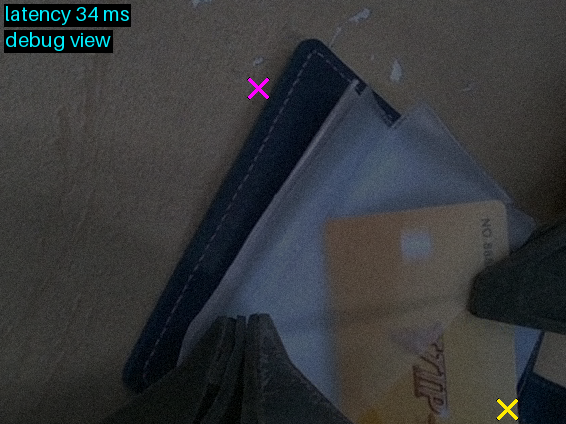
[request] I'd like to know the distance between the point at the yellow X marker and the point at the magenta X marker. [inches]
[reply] ~4.8 in
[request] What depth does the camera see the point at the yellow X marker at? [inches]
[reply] ~6.9 in
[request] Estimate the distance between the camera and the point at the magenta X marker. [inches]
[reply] ~6.2 in
